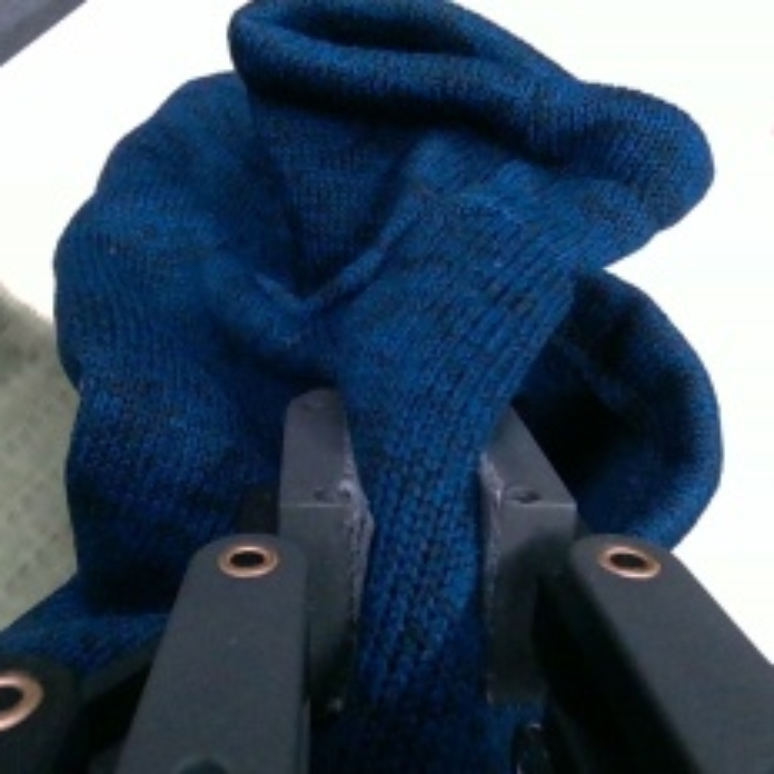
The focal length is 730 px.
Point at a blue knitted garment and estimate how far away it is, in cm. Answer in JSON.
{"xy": [351, 228], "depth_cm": 13.2}
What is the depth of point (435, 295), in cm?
9.6
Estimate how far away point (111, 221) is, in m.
0.137
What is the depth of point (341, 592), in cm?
7.9
